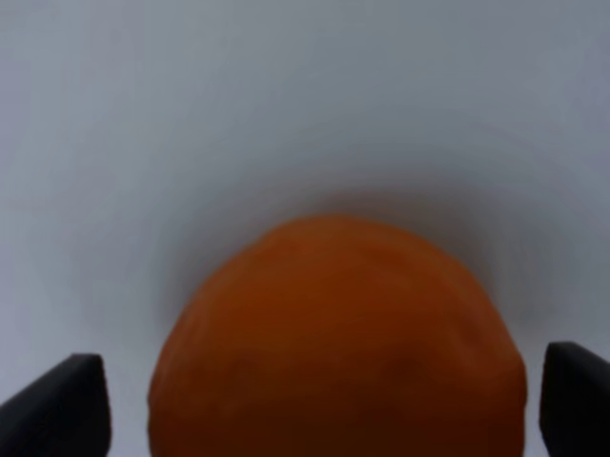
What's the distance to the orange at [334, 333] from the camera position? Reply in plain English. About 9.5 cm.
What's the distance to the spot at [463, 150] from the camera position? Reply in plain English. About 13.7 cm.
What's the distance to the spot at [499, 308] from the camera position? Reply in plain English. About 14.7 cm.
